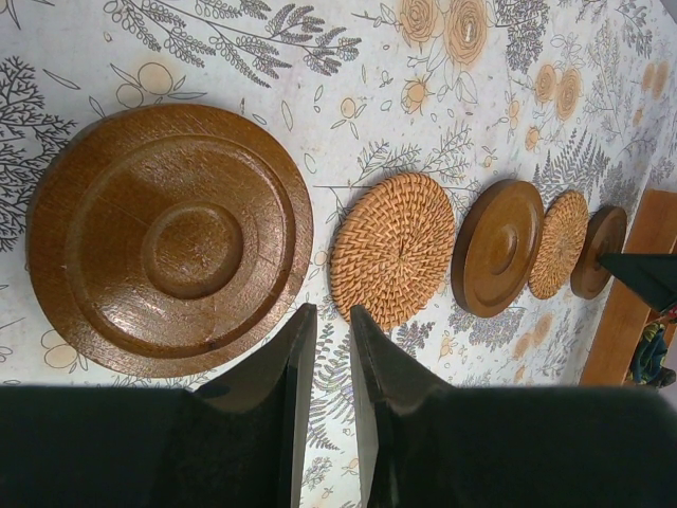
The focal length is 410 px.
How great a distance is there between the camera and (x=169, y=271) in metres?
0.16

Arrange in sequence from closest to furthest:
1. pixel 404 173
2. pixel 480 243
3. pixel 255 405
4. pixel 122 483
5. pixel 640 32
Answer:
pixel 122 483 → pixel 255 405 → pixel 404 173 → pixel 480 243 → pixel 640 32

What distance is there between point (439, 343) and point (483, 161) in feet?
0.45

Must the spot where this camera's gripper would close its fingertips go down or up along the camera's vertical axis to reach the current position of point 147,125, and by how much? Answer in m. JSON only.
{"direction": "up", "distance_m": 0.063}

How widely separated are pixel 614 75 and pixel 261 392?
1.456 ft

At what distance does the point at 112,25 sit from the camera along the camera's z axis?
13.1cm

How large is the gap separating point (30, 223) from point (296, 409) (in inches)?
4.06

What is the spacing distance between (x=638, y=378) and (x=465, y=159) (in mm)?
476

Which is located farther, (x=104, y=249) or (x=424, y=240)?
(x=424, y=240)

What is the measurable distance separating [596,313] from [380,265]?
448 millimetres

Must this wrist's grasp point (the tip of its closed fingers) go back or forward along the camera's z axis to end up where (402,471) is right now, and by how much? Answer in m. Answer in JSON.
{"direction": "back", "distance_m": 0.093}

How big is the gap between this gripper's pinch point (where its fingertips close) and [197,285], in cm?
5.9

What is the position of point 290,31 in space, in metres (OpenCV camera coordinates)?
(-0.021, -0.095, 0.169)

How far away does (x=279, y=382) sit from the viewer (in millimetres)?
79

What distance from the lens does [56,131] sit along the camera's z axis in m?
0.13

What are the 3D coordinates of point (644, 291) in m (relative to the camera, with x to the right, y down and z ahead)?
(0.325, 0.034, 0.436)

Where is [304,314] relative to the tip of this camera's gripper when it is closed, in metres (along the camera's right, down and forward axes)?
(-0.008, -0.002, -0.022)

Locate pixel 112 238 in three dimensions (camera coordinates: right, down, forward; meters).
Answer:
(-0.079, -0.007, 0.141)

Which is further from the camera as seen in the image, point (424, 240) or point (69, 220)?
point (424, 240)

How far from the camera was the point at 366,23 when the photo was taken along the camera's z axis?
191mm

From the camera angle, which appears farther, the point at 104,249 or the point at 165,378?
the point at 165,378

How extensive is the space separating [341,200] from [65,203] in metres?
0.12

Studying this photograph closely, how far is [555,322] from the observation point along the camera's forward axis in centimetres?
45.9

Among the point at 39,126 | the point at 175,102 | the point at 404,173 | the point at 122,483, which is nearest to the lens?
the point at 122,483

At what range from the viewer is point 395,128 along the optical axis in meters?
0.22

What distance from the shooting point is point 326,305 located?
8.96 inches

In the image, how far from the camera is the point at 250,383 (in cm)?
7.8
